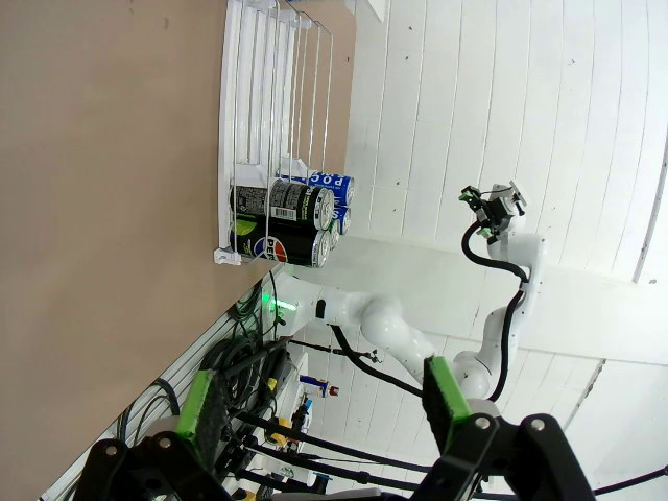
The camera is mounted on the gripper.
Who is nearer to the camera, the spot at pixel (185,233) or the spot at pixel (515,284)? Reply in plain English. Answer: Weighing the spot at pixel (185,233) against the spot at pixel (515,284) for camera distance, the nearer is the spot at pixel (185,233).
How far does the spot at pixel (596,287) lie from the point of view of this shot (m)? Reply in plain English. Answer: In camera coordinates, the spot at pixel (596,287) has a depth of 1.91 m.
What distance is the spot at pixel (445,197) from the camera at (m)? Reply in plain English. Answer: The distance from the camera to the spot at pixel (445,197) is 2.01 m.
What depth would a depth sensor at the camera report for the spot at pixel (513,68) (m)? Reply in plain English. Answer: Measured from the camera, the spot at pixel (513,68) is 1.70 m away.
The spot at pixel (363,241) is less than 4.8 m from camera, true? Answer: Yes.
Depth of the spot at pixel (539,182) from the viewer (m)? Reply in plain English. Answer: In this image, the depth of the spot at pixel (539,182) is roughly 1.85 m.
